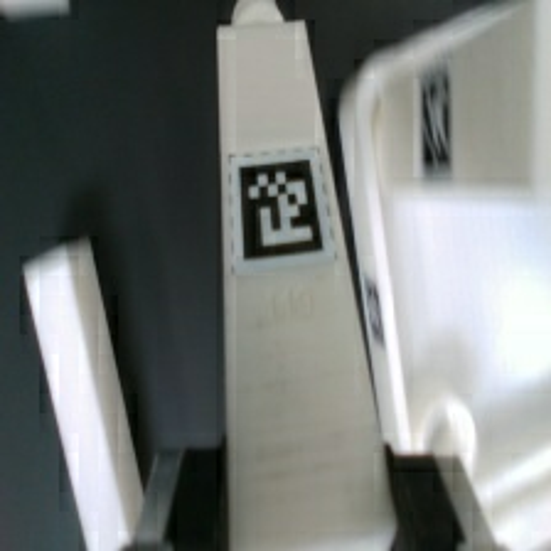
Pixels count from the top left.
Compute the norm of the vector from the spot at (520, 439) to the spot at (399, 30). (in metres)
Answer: Around 0.157 metres.
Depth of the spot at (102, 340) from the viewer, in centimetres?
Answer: The spot at (102, 340) sits about 20.4 centimetres away.
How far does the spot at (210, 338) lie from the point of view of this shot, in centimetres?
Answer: Estimated at 22.1 centimetres.
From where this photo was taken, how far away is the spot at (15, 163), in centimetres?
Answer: Maybe 20.4 centimetres.
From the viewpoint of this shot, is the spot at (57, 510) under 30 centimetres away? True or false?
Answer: true
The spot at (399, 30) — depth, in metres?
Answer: Approximately 0.218 metres.
